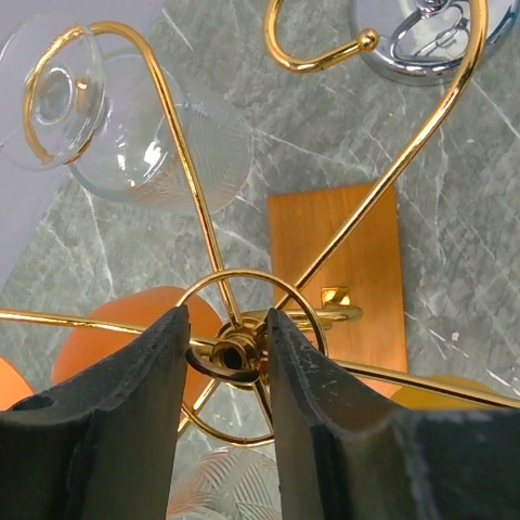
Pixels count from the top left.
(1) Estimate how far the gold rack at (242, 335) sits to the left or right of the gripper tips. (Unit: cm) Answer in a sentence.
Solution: Compared with the fingertips, the gold rack sits off to the side by 0.5 cm to the right.
